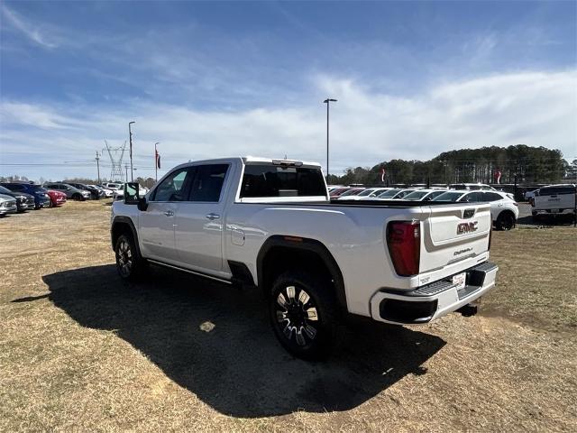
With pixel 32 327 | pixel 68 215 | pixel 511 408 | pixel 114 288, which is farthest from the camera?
pixel 68 215

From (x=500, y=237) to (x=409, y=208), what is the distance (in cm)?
1060

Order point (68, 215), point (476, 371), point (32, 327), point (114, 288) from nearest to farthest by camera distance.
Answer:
point (476, 371)
point (32, 327)
point (114, 288)
point (68, 215)

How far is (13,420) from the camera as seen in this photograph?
294 centimetres

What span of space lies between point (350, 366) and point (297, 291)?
0.83 meters

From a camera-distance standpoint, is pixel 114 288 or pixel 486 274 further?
pixel 114 288

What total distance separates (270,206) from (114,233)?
4007 millimetres

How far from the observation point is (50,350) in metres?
4.08

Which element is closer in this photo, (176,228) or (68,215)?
(176,228)

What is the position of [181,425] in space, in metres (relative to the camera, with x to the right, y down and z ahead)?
(-0.75, 1.47, 2.90)

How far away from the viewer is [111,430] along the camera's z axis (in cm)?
284

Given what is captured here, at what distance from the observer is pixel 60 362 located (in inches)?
150

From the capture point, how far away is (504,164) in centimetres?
4903

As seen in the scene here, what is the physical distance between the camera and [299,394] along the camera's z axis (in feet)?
10.9

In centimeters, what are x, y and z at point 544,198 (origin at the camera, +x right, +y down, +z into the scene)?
(1048, -72, 1684)

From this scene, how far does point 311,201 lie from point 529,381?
3.21 meters

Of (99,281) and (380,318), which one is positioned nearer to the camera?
(380,318)

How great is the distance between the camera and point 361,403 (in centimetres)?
318

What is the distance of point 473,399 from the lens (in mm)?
3221

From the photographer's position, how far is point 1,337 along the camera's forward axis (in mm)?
4402

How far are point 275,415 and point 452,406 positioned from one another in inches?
52.6

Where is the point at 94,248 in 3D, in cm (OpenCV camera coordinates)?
(-486, 80, 1031)

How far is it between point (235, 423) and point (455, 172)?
5607 centimetres
